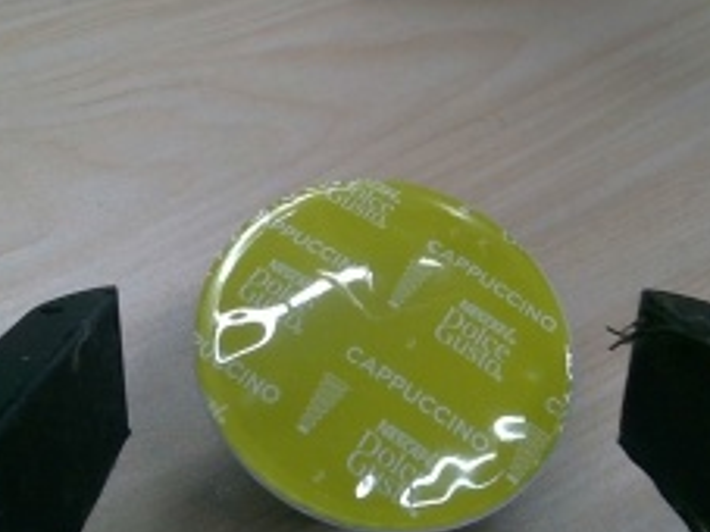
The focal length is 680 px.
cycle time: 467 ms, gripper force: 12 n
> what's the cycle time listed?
467 ms
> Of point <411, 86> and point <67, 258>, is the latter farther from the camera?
no
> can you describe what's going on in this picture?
a round coffee capsule with a shiny yellow-green lid sits on a pale wood-grain surface. two dark gripper fingers come in from the left and right edges, with the capsule in the gap between them.
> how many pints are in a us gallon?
8 pints
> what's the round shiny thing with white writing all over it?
it's a nescafé dolce gusto cappuccino capsule.
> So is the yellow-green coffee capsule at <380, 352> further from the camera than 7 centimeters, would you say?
yes
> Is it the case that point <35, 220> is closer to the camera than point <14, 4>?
yes
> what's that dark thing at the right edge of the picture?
it's one of the gripper's black fingers.
